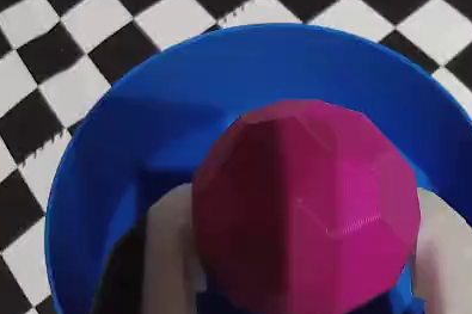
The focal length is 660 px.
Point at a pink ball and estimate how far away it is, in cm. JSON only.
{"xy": [307, 214], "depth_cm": 9.0}
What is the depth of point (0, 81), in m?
0.193
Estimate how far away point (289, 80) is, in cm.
17.5
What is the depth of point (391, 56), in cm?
15.1
